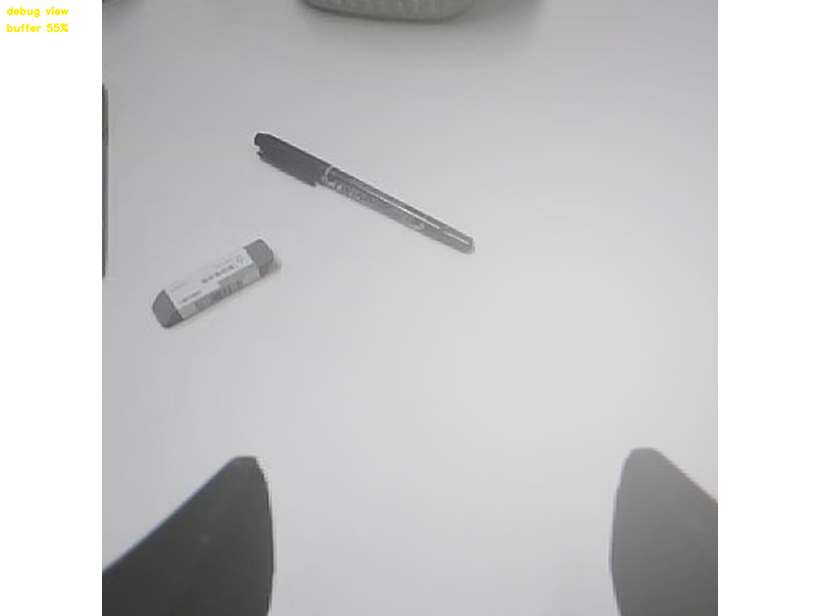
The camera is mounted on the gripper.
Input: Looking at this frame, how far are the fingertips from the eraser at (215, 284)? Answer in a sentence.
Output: The distance separating the eraser at (215, 284) from the fingertips is 29.6 cm.
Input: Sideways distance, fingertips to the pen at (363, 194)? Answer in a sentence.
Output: The lateral shift required before the jaws line up with the pen at (363, 194) is 3.8 cm to the left.
